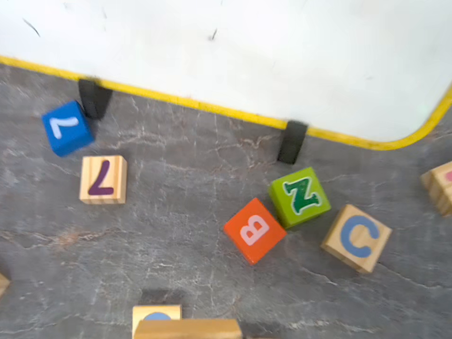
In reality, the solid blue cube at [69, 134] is 29 millimetres wide.
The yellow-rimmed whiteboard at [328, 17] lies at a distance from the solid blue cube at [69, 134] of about 178 millimetres.
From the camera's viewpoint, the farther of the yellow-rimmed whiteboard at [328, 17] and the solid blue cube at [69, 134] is the solid blue cube.
